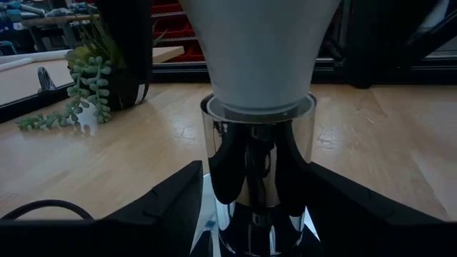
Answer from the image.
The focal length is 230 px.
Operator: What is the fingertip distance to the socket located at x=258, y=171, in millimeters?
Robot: 30 millimeters
